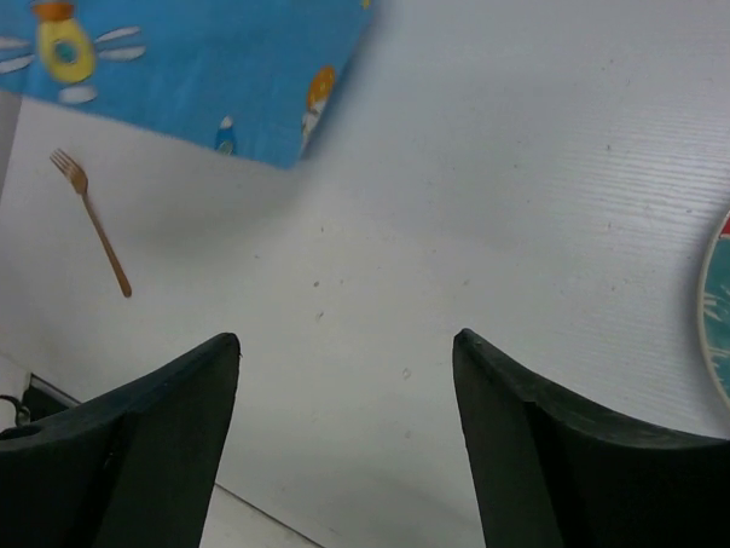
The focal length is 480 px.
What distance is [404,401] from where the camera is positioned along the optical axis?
366 millimetres

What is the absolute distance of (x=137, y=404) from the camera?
88mm

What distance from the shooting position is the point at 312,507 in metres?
0.393

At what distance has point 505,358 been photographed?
11.4 centimetres

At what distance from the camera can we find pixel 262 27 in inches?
12.14

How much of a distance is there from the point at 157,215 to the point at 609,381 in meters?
0.446

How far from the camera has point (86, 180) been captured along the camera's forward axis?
1.852 ft

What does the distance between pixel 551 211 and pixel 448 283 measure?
87 millimetres

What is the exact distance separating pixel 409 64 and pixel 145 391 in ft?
1.172

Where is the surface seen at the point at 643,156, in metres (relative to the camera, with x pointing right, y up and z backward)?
(0.178, 0.075, -0.305)

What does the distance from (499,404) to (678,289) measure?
0.826ft

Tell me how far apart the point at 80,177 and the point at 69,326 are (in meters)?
0.179

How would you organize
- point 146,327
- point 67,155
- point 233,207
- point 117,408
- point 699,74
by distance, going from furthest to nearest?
point 67,155, point 146,327, point 233,207, point 699,74, point 117,408

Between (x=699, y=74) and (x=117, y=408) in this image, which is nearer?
(x=117, y=408)

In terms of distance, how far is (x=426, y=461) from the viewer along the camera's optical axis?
1.162 feet

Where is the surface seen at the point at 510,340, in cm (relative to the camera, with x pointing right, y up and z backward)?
(10.2, -4.6, -33.4)

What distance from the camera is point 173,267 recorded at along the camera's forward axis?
48.8 centimetres

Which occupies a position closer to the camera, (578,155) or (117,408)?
(117,408)

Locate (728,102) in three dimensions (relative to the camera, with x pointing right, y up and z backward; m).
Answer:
(0.220, 0.104, -0.289)

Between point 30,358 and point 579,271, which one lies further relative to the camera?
point 30,358

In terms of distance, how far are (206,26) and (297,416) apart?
30.0 centimetres

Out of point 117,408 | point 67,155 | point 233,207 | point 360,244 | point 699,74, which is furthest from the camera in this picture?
point 67,155

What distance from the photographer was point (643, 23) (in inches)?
12.29
